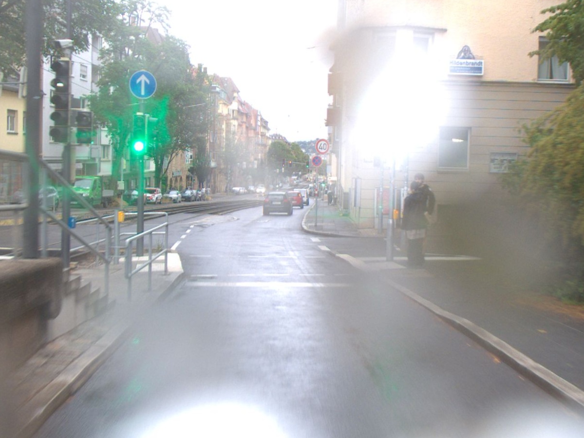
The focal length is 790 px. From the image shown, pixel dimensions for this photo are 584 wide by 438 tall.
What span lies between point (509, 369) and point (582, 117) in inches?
194

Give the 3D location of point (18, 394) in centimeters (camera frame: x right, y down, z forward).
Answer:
(-193, 118, 563)

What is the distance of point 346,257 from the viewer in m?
18.3

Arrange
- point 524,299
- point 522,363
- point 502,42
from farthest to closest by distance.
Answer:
point 502,42 → point 524,299 → point 522,363

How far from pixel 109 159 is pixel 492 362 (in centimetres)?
7455

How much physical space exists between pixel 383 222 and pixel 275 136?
19.9 ft

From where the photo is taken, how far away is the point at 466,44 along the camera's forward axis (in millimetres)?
28449

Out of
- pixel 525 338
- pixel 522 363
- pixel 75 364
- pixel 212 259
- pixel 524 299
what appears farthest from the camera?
pixel 212 259

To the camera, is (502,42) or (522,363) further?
(502,42)

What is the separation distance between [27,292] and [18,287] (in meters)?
0.23

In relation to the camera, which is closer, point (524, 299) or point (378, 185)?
point (524, 299)

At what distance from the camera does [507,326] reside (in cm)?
856

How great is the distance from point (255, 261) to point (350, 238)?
845 cm

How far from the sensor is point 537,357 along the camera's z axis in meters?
6.99

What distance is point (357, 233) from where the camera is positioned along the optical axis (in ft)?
88.9

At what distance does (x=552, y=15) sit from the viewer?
2301cm

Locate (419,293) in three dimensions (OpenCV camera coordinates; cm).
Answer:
(191, 107, 1181)

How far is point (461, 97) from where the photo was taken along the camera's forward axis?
28.7 metres

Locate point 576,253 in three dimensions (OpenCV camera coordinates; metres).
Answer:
(4.31, 0.50, 11.84)

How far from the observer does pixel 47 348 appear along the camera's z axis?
705 centimetres

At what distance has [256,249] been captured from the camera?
2023 cm

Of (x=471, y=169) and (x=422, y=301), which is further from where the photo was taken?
(x=471, y=169)

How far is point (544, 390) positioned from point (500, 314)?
10.4 ft
